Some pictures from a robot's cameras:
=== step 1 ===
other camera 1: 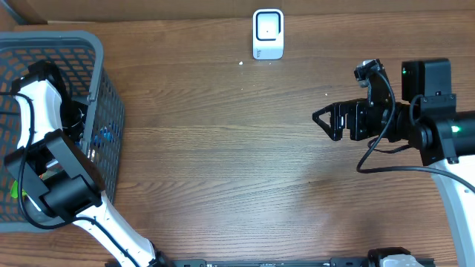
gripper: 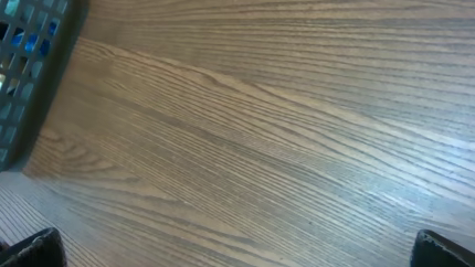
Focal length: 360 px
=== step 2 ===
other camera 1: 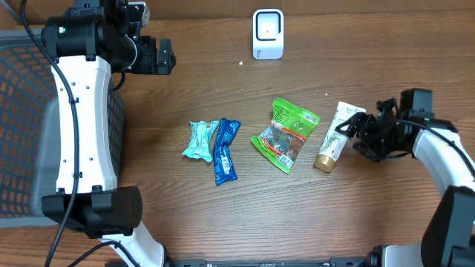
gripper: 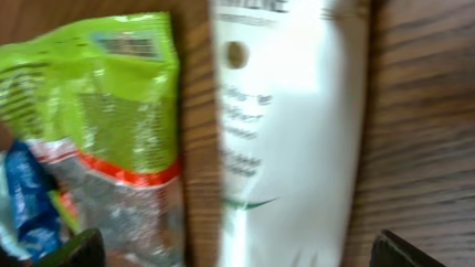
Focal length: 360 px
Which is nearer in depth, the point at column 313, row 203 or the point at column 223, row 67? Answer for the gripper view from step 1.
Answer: the point at column 313, row 203
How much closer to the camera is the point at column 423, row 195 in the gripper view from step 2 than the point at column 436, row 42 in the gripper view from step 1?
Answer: 21.0 cm
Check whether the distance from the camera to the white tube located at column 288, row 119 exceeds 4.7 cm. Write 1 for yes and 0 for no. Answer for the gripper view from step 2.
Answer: 1
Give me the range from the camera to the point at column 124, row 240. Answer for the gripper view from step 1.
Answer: roughly 47.3 cm
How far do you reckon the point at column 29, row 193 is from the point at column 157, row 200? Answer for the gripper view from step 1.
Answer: roughly 26.9 cm
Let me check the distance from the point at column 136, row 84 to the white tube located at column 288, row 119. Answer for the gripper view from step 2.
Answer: roughly 9.7 cm
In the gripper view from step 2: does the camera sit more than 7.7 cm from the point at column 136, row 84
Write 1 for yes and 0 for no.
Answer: 1
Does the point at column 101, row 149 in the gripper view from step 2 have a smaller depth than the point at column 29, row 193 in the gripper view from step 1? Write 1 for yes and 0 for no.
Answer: 1
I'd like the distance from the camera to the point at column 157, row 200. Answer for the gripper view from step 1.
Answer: roughly 45.9 cm
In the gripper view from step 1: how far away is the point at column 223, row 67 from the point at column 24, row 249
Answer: roughly 38.4 cm
